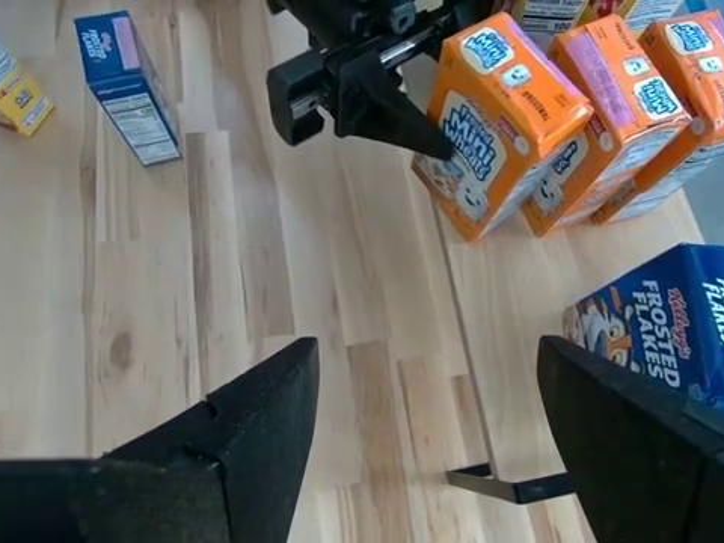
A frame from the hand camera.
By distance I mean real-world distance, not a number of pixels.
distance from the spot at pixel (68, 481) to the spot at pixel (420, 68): 15 inches.
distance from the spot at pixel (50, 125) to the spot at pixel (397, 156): 14 inches.
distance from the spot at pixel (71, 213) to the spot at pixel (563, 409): 20 inches.
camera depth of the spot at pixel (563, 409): 4 inches.
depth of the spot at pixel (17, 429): 16 inches.
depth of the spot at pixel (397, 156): 21 inches.
